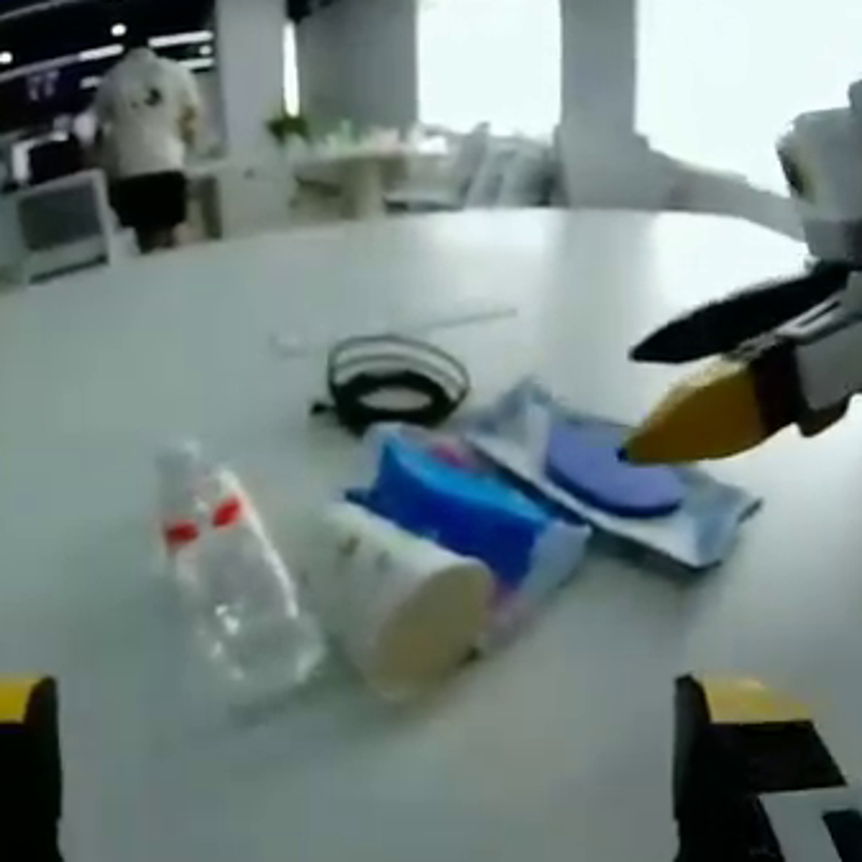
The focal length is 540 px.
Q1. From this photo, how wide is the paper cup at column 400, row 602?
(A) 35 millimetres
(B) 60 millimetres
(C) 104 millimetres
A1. (B) 60 millimetres

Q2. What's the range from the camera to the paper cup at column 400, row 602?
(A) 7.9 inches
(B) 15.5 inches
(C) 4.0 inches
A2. (A) 7.9 inches

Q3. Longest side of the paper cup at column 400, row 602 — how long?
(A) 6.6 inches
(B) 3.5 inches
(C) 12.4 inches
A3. (B) 3.5 inches

